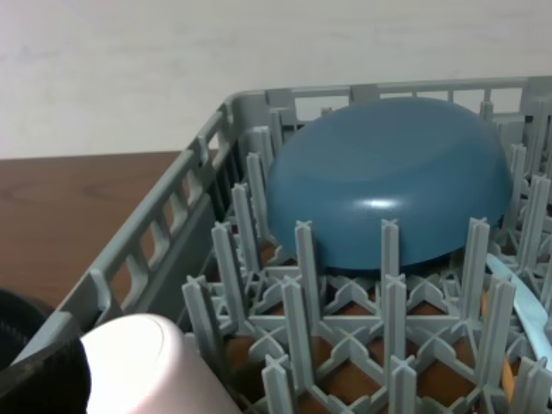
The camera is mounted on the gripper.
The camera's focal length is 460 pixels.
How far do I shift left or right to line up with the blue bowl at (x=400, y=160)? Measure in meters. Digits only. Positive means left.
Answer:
-0.050
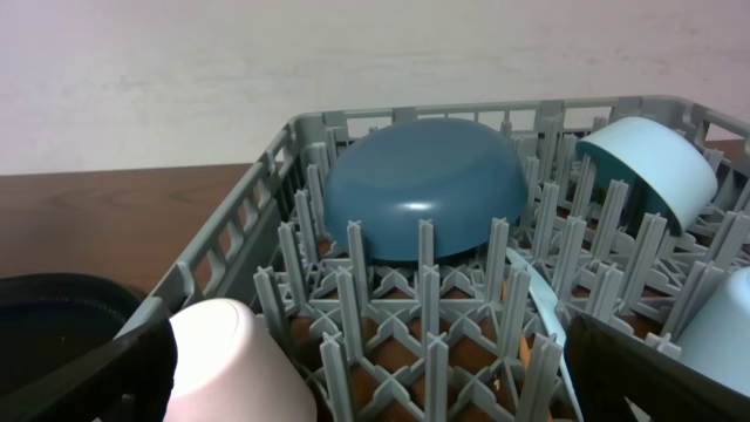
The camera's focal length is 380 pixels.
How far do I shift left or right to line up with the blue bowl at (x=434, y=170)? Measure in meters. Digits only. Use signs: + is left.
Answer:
-0.050
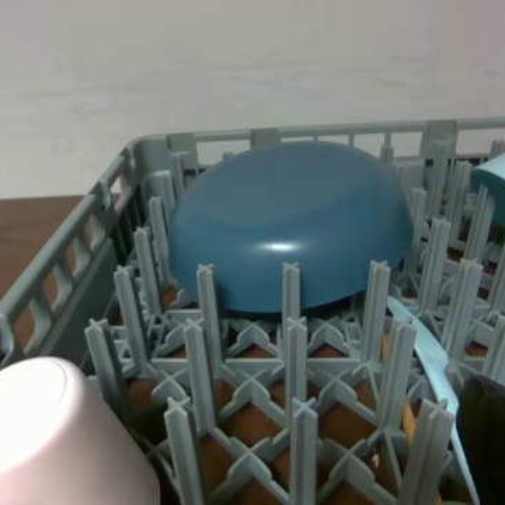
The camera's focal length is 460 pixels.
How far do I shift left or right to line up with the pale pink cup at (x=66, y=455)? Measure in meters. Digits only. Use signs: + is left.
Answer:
0.061
